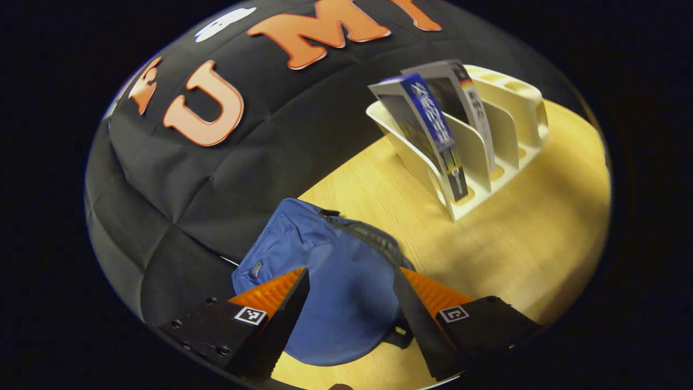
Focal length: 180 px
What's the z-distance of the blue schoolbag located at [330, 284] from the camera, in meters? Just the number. 0.231
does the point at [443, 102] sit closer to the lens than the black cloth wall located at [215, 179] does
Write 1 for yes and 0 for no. 1
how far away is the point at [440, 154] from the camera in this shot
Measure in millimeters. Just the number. 205
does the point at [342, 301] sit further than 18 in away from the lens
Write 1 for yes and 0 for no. 0
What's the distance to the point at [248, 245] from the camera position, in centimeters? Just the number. 69.3
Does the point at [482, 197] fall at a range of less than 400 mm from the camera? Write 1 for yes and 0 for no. 1
